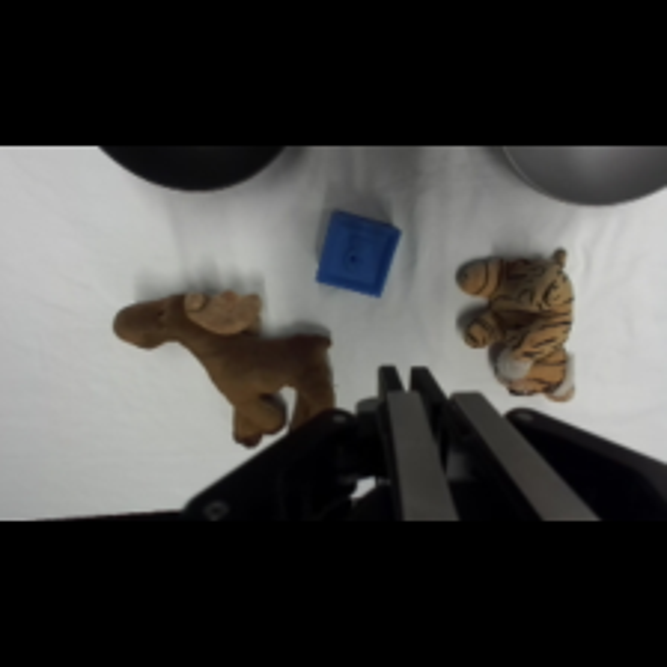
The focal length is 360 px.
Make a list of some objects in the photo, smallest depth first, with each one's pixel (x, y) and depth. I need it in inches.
- blue cube block: [358, 254]; 11.4 in
- gray metal bowl: [570, 174]; 11.9 in
- tiger plush toy: [528, 317]; 12.2 in
- brown moose plush toy: [248, 370]; 12.5 in

